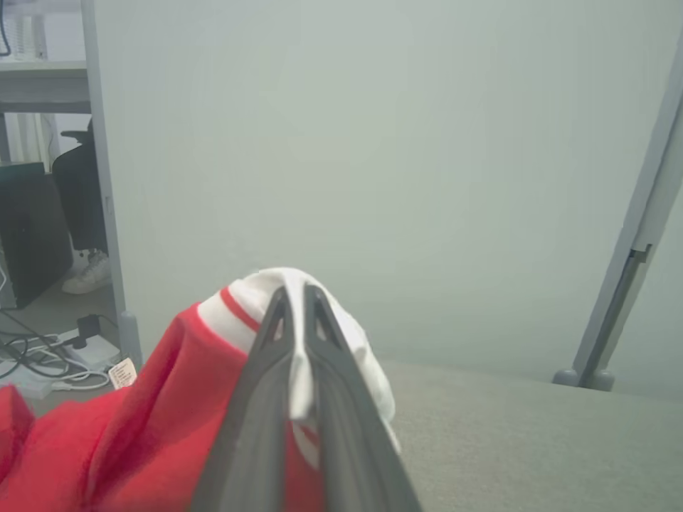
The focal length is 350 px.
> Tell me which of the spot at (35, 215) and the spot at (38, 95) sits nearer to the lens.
The spot at (38, 95).
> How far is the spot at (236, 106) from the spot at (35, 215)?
Estimated: 1242 mm.
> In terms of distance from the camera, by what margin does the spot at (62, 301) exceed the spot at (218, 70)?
My estimate is 678 mm.
